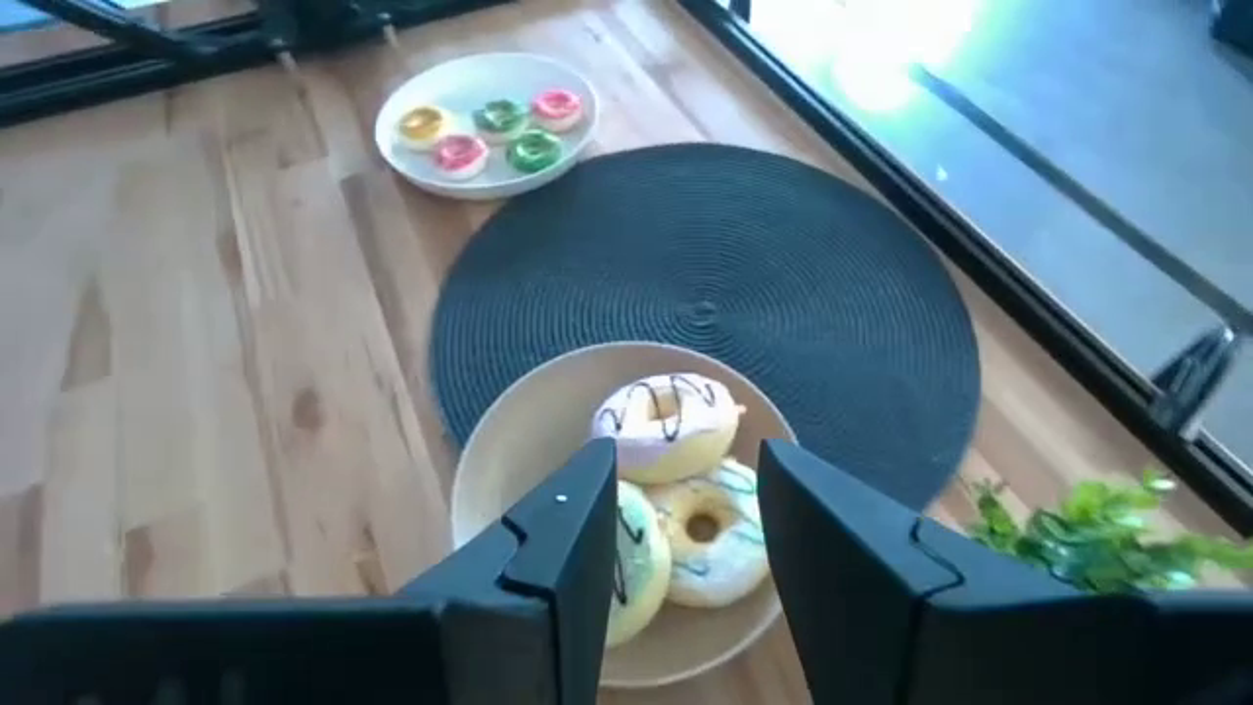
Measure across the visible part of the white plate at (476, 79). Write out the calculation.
Real size ≈ 19.2 cm
Edges: (376, 126), (594, 126)
Apparent size = 594 - 376 = 218 px
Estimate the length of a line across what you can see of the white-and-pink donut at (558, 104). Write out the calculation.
Real size ≈ 4.6 cm
Edges: (531, 110), (582, 110)
Apparent size = 582 - 531 = 51 px
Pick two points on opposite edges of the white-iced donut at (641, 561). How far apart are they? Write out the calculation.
Real size ≈ 6.2 cm
Edges: (636, 633), (646, 500)
Apparent size = √((646 - 636)² + (633 - 500)²) = 133 px
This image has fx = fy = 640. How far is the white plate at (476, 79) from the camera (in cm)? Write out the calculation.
Distance from the camera = focal length × real size / apparent size = 640 × 19.2 / 218 = 56.4 cm
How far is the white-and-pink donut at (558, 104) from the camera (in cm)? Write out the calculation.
Distance from the camera = focal length × real size / apparent size = 640 × 4.6 / 51 = 57.7 cm
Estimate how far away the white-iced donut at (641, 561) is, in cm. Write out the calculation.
Distance from the camera = focal length × real size / apparent size = 640 × 6.2 / 133 = 29.8 cm
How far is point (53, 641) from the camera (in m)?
0.035
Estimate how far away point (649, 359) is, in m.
0.407
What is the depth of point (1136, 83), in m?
2.030
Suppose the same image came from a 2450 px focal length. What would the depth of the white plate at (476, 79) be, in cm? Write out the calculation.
Distance from the camera = focal length × real size / apparent size = 2450 × 19.2 / 218 = 215.8 cm
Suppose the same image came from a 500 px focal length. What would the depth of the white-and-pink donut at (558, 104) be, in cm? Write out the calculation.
Distance from the camera = focal length × real size / apparent size = 500 × 4.6 / 51 = 45.1 cm
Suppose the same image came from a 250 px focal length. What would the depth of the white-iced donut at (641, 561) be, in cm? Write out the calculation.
Distance from the camera = focal length × real size / apparent size = 250 × 6.2 / 133 = 11.7 cm
